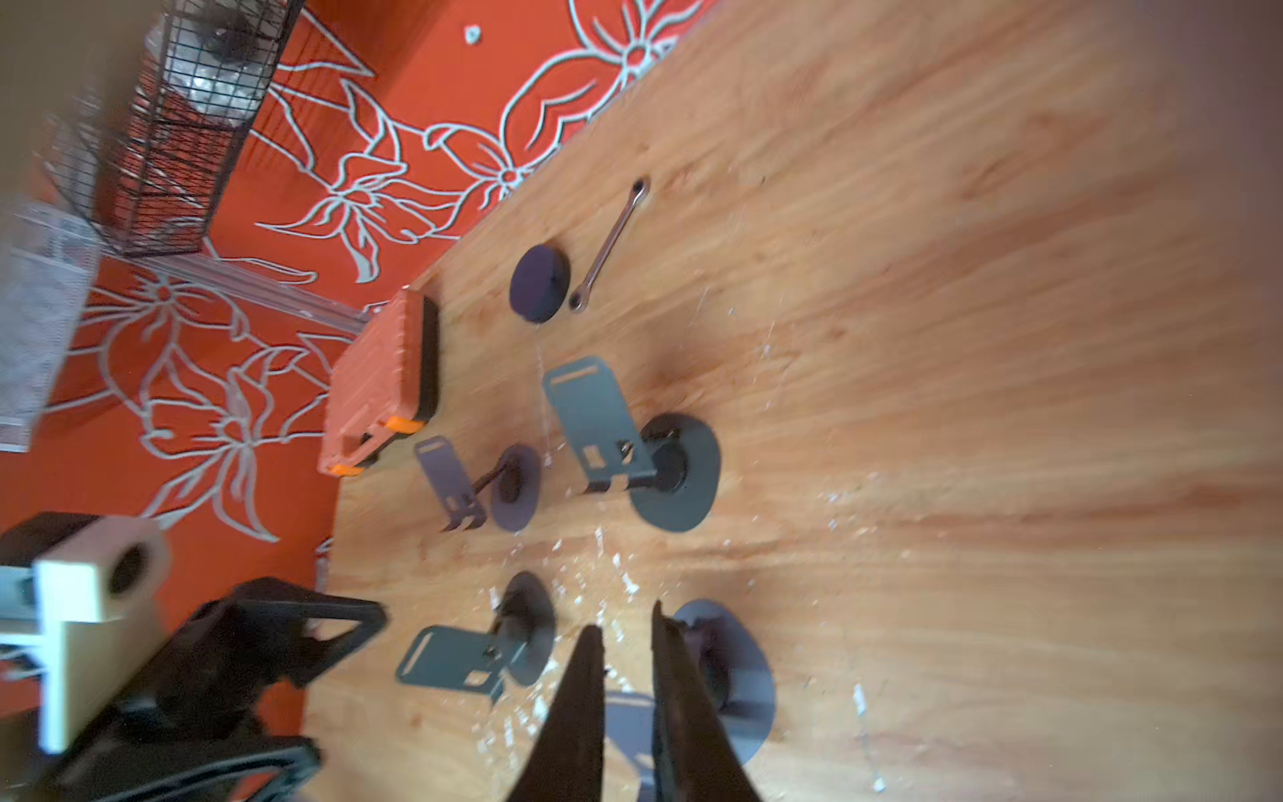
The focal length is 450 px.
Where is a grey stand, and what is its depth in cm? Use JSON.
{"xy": [590, 405], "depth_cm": 28.1}
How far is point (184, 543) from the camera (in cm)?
66.5
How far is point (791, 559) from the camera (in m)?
0.271
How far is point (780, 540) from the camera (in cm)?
27.9
